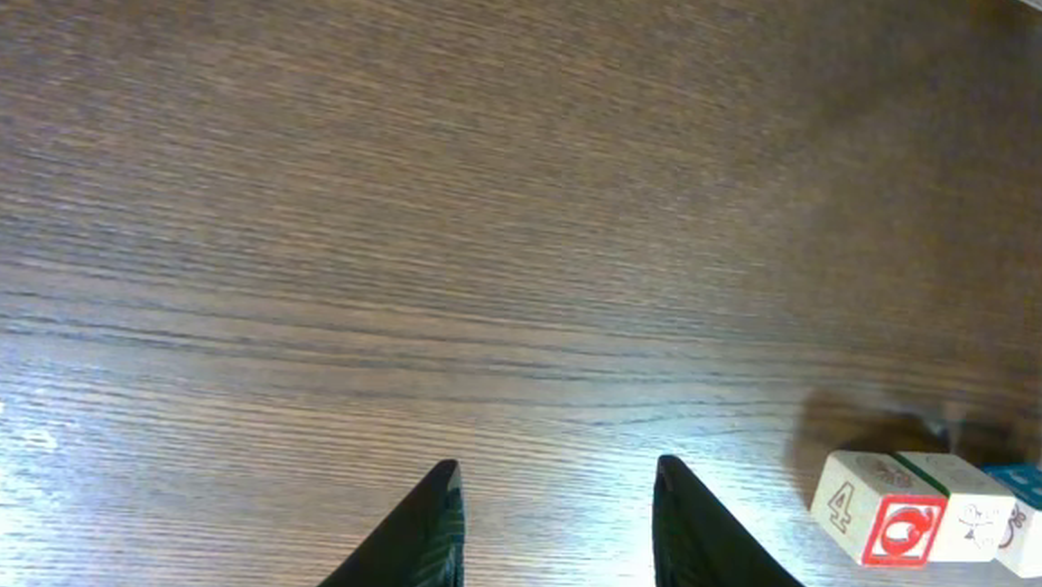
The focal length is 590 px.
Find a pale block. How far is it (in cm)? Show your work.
Location: (981, 501)
Opposite edges: (955, 456), (955, 560)
Size in pixels = 560 - 456 = 104 px
True size ≈ 4.1 cm
Depth = focal length * true size / size in pixels = 590 * 4.1 / 104 = 23.3 cm
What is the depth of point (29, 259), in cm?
16.0
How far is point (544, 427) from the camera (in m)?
0.20
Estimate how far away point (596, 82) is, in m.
0.18
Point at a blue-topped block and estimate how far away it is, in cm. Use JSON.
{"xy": [1033, 486], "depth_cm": 23.8}
